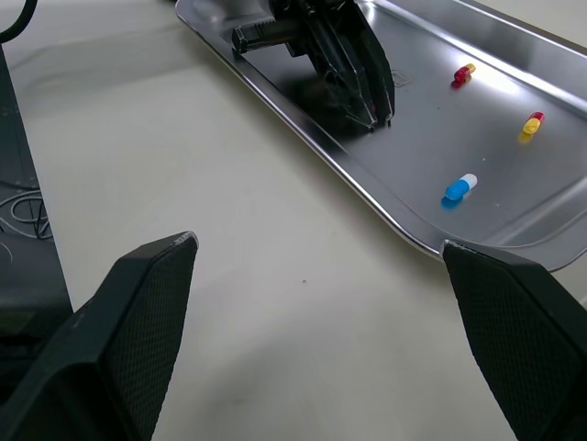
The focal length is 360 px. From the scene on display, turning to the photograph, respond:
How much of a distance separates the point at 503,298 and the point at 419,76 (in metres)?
0.218

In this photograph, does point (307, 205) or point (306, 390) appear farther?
point (307, 205)

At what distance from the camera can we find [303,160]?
196 millimetres

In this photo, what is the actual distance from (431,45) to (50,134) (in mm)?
276

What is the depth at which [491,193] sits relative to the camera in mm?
180

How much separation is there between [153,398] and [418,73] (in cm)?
25.9

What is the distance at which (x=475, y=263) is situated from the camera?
8.6 cm

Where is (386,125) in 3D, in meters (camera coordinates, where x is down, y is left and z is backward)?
(-0.058, -0.055, -0.213)

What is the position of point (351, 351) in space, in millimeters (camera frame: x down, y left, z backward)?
(47, -21, -132)

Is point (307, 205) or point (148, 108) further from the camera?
point (148, 108)

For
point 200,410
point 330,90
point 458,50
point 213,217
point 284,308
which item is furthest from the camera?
point 458,50

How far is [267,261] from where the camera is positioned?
0.511ft

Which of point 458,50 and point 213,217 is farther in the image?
point 458,50

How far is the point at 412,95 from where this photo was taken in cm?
23.5

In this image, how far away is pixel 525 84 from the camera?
0.247 meters

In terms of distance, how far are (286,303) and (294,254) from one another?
0.079 feet

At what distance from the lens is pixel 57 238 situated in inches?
6.42

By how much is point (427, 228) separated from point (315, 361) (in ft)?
0.215

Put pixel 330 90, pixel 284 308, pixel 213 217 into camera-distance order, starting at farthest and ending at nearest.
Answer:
pixel 330 90 → pixel 213 217 → pixel 284 308

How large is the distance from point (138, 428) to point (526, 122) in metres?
0.245

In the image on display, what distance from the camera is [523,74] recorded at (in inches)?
9.86

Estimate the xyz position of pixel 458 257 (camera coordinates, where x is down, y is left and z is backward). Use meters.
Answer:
(0.009, -0.044, -0.095)

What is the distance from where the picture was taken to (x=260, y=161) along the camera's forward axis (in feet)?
0.640
